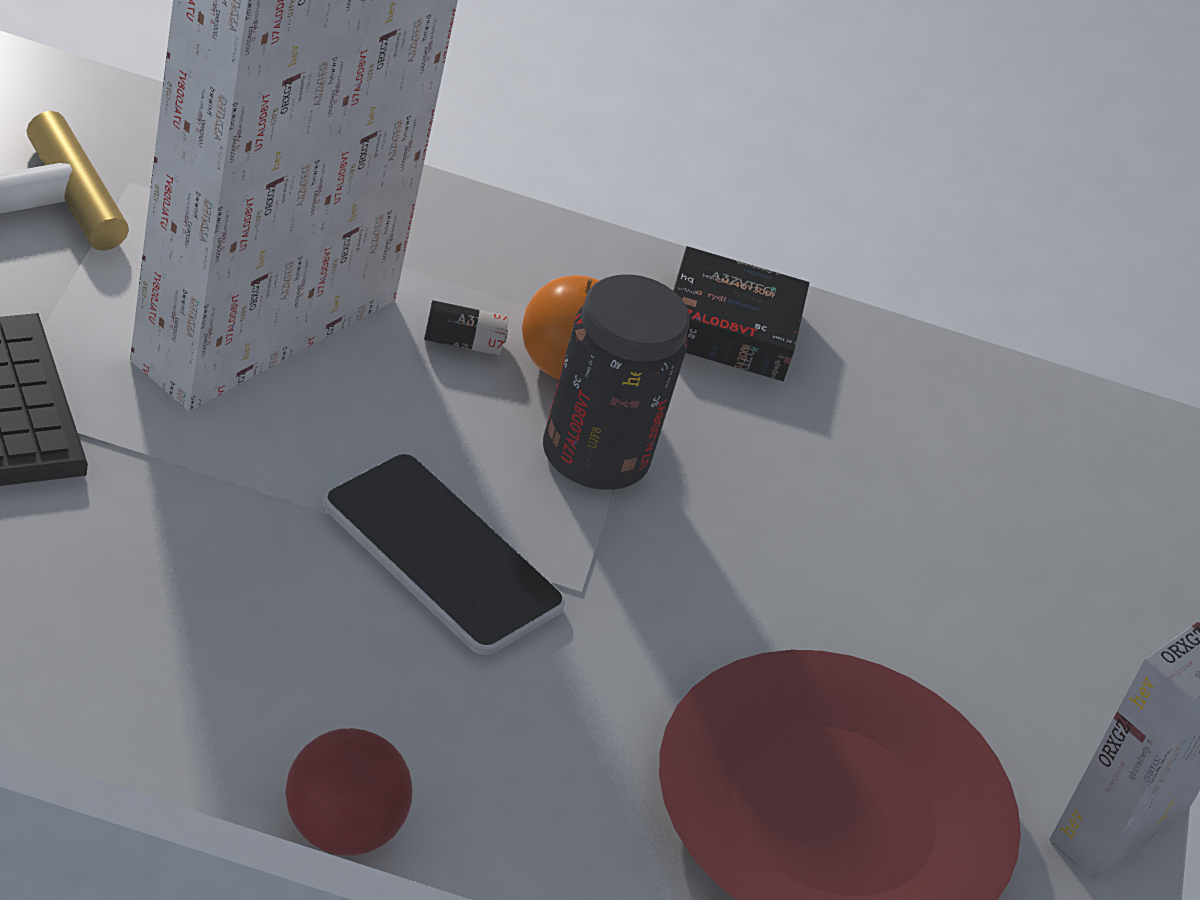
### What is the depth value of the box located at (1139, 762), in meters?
1.49 metres

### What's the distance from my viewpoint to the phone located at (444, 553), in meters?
1.61 metres

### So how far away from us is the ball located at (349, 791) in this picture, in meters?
1.41 metres

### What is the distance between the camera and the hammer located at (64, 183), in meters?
1.75 metres

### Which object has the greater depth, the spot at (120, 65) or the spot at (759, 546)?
the spot at (120, 65)

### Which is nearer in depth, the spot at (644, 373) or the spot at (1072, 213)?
the spot at (644, 373)

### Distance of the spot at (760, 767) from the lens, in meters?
1.55 metres

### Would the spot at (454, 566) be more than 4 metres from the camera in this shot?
nope

